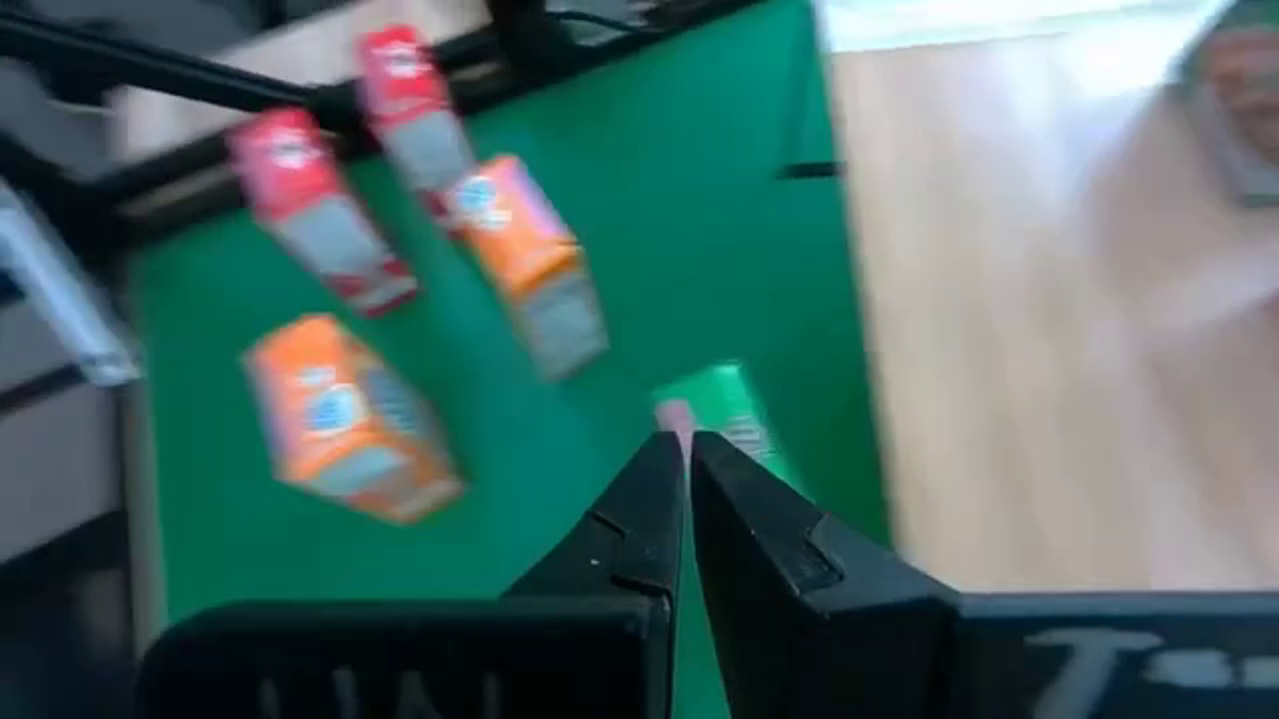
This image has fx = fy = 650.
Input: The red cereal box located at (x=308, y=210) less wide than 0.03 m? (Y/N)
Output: N.
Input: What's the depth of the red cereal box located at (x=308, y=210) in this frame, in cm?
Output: 34.8 cm.
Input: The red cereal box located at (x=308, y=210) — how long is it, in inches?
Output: 5.3 in.
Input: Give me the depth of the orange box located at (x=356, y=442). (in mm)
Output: 285 mm.
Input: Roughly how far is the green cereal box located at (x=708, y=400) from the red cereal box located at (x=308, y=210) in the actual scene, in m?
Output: 0.241 m.
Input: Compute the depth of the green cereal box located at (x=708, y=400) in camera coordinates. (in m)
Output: 0.269 m.
